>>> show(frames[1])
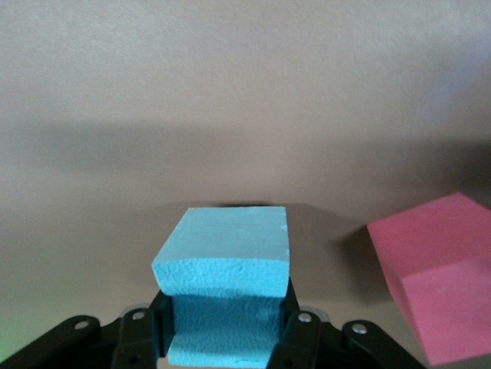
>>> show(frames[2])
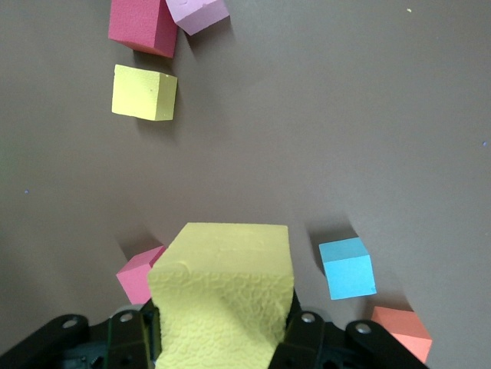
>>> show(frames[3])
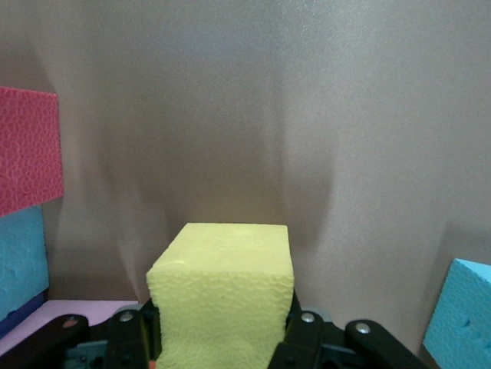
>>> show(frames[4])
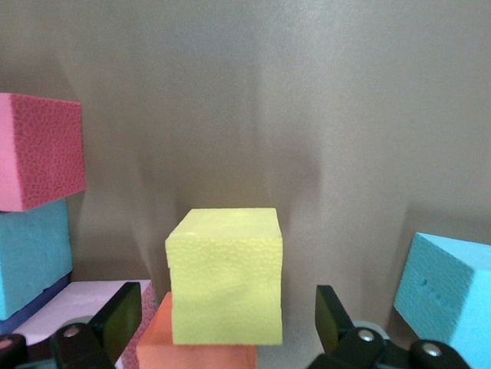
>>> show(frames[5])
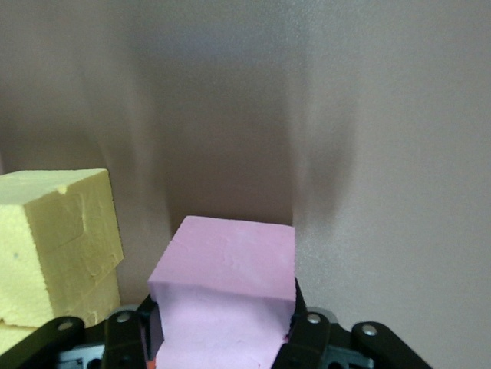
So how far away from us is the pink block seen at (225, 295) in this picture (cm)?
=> 11.5
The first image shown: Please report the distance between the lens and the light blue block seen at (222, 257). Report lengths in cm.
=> 12.3
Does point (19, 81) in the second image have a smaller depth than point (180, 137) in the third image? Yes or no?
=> no
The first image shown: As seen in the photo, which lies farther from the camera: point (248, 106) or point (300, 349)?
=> point (248, 106)
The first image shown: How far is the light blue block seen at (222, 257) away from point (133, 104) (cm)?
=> 12.1
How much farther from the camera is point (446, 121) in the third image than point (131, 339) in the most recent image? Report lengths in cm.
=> 6.3
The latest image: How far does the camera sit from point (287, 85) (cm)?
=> 15.3
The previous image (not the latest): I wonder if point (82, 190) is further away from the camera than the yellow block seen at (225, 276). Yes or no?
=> yes
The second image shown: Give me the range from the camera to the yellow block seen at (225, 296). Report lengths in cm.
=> 11.9
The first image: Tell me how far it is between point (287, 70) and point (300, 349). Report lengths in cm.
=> 14.2
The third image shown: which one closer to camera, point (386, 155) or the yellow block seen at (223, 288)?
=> yellow block seen at (223, 288)
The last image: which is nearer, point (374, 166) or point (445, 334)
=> point (374, 166)
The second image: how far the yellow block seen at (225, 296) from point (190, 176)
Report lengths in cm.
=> 34.6
